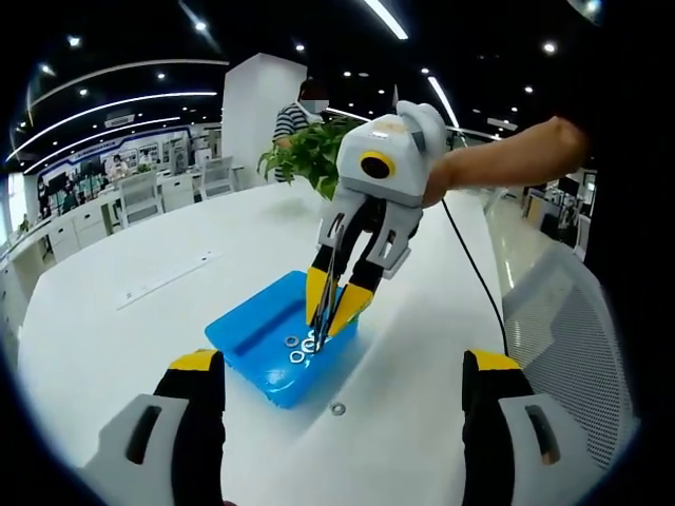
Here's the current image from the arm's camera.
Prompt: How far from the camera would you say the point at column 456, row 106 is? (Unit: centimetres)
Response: 394 cm

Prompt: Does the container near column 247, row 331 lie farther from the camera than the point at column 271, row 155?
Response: Nope

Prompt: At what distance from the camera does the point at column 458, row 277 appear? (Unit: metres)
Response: 0.42 m

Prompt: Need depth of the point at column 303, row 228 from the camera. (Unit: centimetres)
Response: 63 cm

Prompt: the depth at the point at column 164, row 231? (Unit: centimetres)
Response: 58 cm

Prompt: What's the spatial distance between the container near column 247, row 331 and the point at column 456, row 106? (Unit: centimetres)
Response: 589 cm

